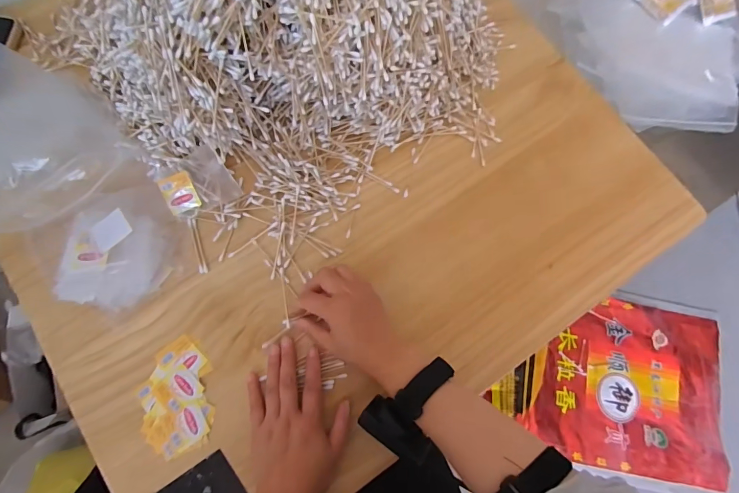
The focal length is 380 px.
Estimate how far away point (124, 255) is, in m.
0.416
